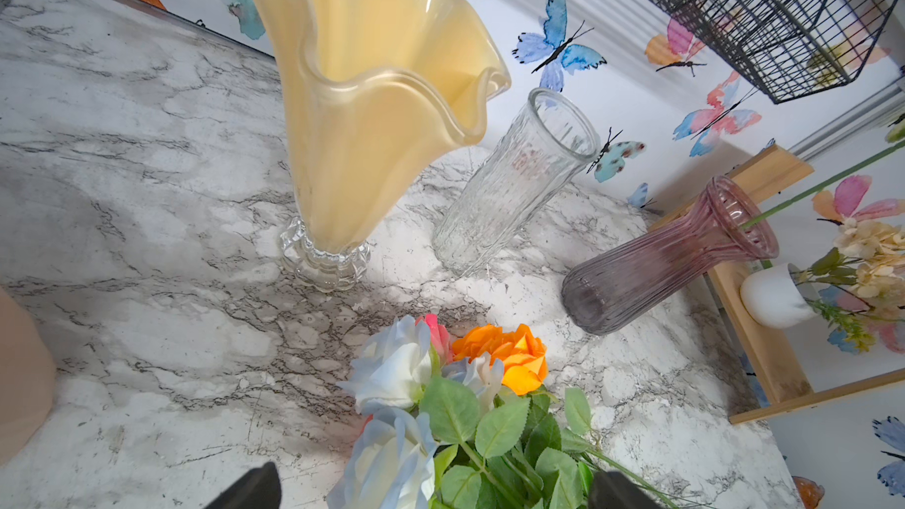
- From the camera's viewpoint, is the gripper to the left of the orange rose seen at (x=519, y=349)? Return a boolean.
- true
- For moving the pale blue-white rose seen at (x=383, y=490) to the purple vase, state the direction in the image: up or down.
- up
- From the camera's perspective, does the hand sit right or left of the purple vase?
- left
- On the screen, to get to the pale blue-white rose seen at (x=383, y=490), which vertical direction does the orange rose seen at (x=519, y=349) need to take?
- down
